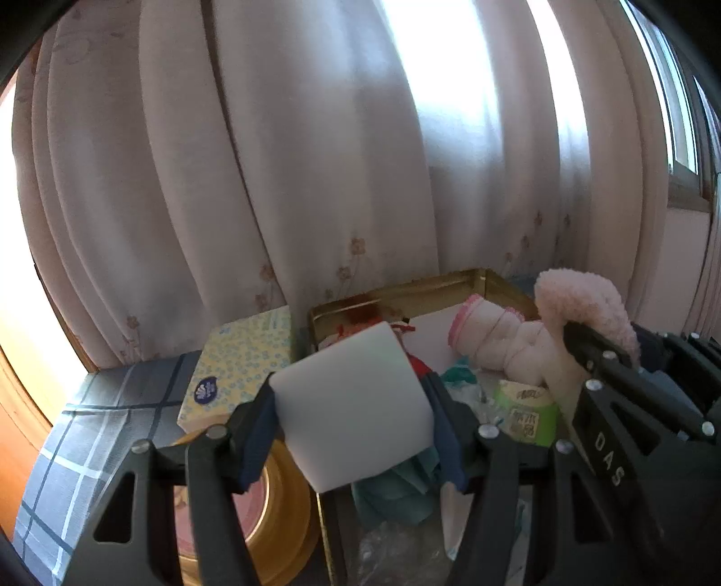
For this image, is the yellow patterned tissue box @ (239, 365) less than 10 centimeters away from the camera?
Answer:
No
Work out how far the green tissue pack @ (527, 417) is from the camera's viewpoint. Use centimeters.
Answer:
13.4 centimeters
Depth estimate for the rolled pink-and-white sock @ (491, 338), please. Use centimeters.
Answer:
18.7 centimeters
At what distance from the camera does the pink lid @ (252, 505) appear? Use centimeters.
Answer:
10.1 centimeters
